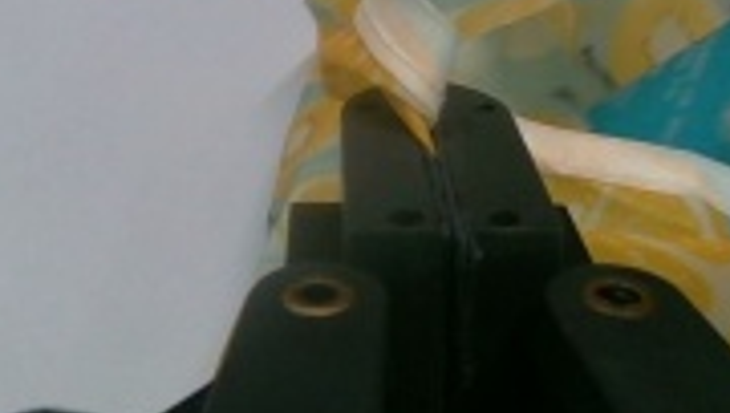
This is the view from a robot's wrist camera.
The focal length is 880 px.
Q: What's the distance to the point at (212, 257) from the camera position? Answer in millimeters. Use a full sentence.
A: Measured from the camera, the point at (212, 257) is 352 mm away.
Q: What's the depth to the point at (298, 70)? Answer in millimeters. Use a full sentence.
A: The point at (298, 70) lies at roughly 384 mm from the camera.
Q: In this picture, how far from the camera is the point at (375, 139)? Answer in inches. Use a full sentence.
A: From the lens, the point at (375, 139) is about 3.9 in away.
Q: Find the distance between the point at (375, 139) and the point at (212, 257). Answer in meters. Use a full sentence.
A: distance from the point at (375, 139) to the point at (212, 257) is roughly 0.262 m
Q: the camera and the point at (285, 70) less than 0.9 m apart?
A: yes
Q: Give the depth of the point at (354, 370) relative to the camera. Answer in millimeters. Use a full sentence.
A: The point at (354, 370) lies at roughly 65 mm from the camera.
